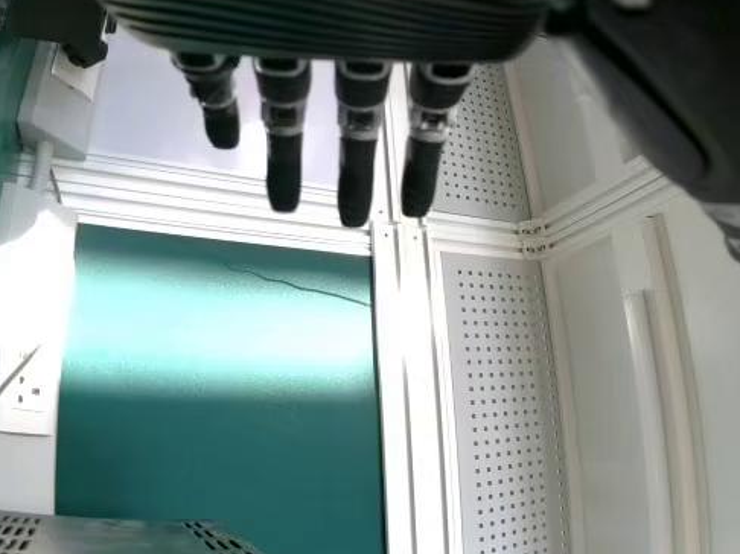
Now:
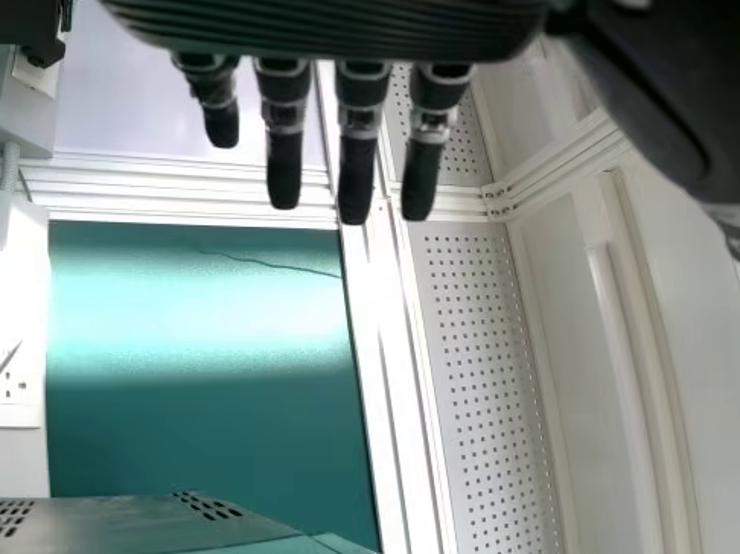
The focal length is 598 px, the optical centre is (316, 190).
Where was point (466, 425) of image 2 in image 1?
[485, 466]
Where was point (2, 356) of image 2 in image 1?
[18, 360]
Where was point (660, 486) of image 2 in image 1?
[677, 542]
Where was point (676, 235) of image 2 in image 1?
[715, 286]
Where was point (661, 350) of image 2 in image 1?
[691, 403]
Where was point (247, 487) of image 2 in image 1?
[256, 512]
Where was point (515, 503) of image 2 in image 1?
[527, 548]
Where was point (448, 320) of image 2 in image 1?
[475, 357]
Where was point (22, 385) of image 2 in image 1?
[35, 391]
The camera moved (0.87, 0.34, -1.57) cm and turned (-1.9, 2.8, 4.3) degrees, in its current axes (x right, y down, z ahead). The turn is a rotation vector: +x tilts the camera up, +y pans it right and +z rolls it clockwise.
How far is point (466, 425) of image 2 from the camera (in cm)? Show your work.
Same point in image 1: (485, 466)
Lens distortion: too large to triangulate
Depth ≈ 71.2 cm
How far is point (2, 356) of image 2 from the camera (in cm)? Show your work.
Same point in image 1: (18, 360)
Lens distortion: too large to triangulate
Depth ≈ 50.9 cm
